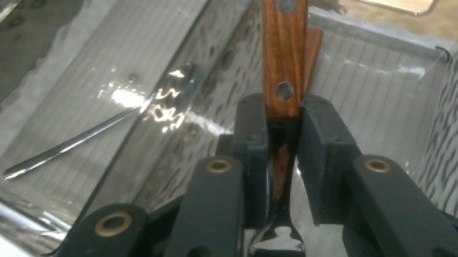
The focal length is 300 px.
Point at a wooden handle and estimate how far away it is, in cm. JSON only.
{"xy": [282, 32], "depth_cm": 8.6}
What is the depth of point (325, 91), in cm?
26.0
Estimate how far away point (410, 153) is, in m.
0.229
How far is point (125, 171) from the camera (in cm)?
18.2
